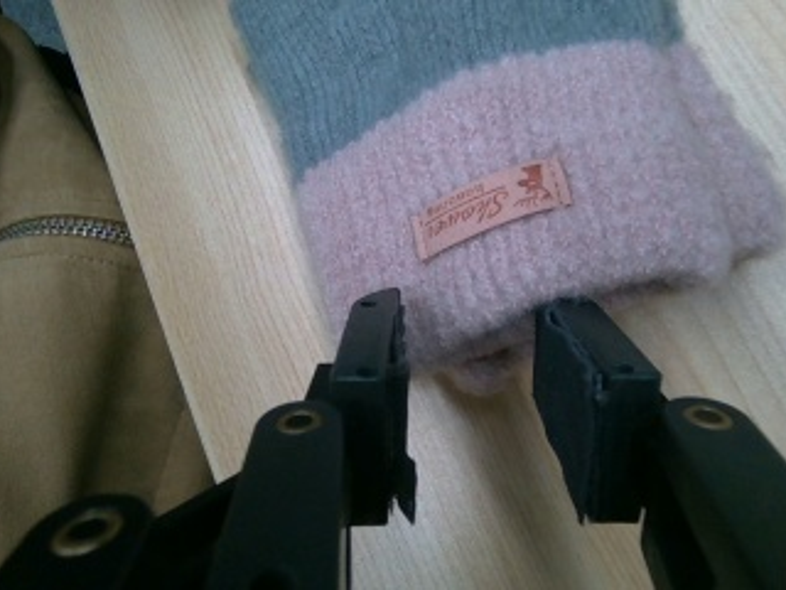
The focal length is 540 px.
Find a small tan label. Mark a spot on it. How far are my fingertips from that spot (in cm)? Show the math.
Where the fingertips would meet: at (466, 325), depth: about 11.2 cm
Small tan label: at (490, 210), depth: about 11.4 cm
Ahead = object depth - fingertip depth = 11.4 - 11.2 = 0.2 cm
Right of the fingertips: about 0.5 cm
Down from the fingertips: about -2.4 cm
Total distance = sqrt(ahead^2 + right^2 + down^2) = sqrt(0.2^2 + 0.5^2 + (-2.4)^2) = 2.5 cm
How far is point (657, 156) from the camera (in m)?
0.110
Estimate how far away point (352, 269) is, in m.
0.120
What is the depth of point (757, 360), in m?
0.118
